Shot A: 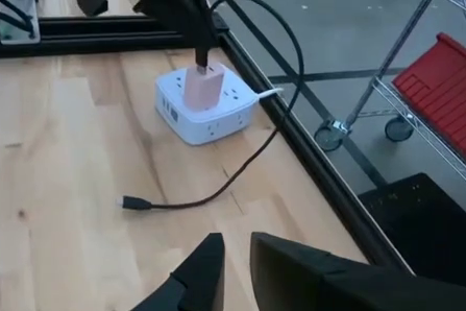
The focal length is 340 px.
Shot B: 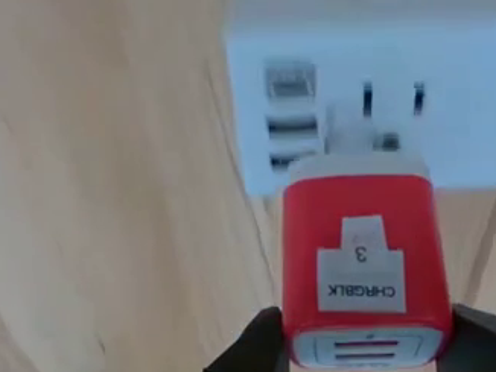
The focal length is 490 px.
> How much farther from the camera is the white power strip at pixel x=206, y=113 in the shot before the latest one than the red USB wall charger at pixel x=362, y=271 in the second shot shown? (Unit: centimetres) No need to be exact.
31 cm
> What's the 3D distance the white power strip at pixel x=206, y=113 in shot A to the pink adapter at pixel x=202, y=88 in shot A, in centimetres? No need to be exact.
3 cm
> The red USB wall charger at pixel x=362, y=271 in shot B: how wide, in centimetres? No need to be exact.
3 cm
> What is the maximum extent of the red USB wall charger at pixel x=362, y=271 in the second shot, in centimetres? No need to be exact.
4 cm
